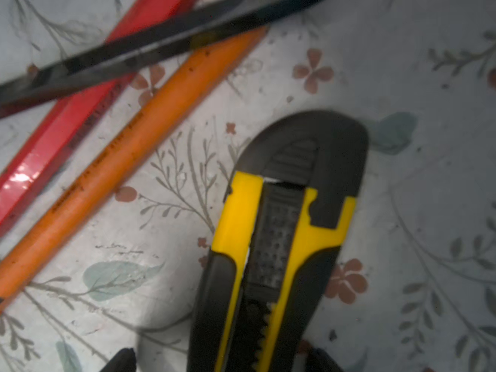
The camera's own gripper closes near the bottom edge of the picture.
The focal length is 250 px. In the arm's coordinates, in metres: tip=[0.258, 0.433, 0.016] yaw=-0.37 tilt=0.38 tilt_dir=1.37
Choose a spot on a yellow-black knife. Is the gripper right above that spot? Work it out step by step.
Yellow-black knife: pixel (280, 233)
Going straight down, the gripper lands at: (219, 362)
Gap right in the image ≈ 0.019 m
Gap up in the image ≈ 0.048 m
Image right, in the arm's axes = (cos(yaw), sin(yaw)) = (cos(-0.37), sin(-0.37)) = (0.932, -0.362)
Image up, in the arm's axes = (-sin(yaw), cos(yaw)) = (0.362, 0.932)
Move = gap right · image right + gap up · image up = 0.019 · (0.932, -0.362) + 0.048 · (0.362, 0.932) = (0.035, 0.038) m
Goal = tip + move = (0.258, 0.433) + (0.035, 0.038) = (0.293, 0.471) m
Distance to move = √(0.035² + 0.038²) = 0.052 m
Lined up (within 0.02 m)? 0.052 ≥ 0.02, so no
